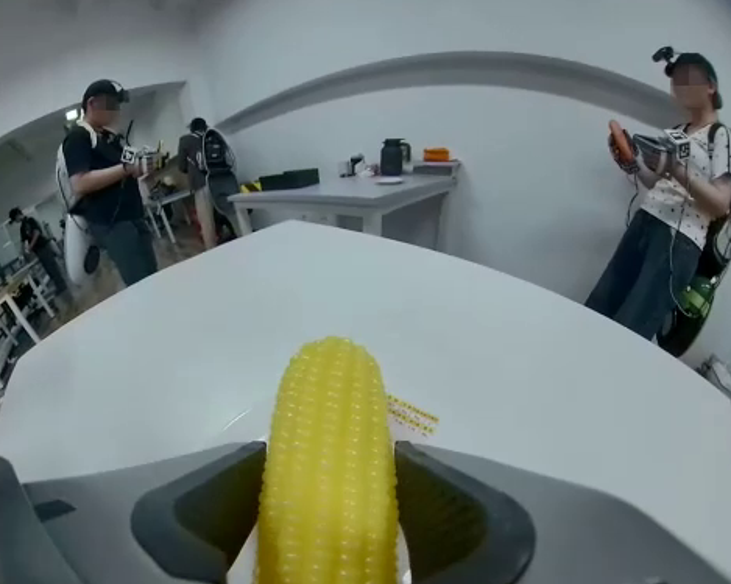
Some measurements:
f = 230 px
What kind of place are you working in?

I'm in an indoor room with plain pale walls and several work tables.

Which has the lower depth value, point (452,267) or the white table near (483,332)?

white table near (483,332)

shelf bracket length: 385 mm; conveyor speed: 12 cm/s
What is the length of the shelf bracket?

The shelf bracket is 385 mm long.

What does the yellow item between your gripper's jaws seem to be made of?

It looks like shiny moulded plastic, shaped like an ear of corn.

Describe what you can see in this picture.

A gripper holds a yellow corn cob above a white table, while people wearing caps and carrying equipment stand around a room with more tables behind.

